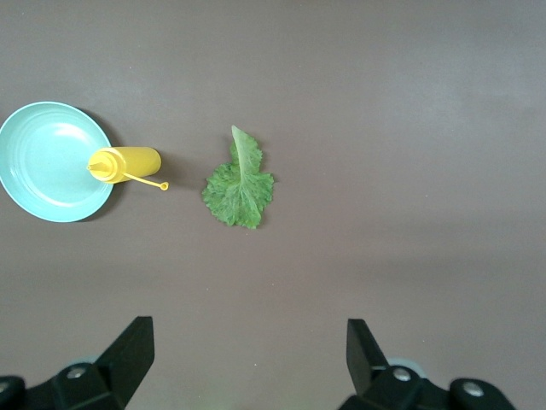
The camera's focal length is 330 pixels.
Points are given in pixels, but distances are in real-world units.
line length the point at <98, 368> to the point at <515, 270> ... 70 cm
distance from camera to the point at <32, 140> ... 55 cm
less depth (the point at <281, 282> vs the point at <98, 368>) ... The point at <98, 368>
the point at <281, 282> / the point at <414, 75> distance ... 42 cm
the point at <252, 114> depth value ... 55 cm
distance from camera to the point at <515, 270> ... 60 cm
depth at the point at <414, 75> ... 54 cm
